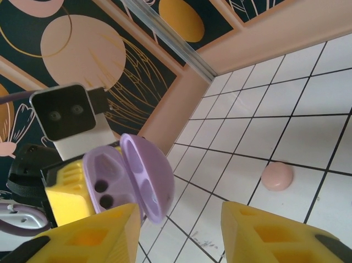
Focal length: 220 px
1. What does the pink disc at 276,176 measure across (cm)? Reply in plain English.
Width-wise, the pink disc at 276,176 comes in at 4.7 cm.
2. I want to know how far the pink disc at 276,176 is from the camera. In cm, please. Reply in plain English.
The pink disc at 276,176 is at a depth of 34.6 cm.
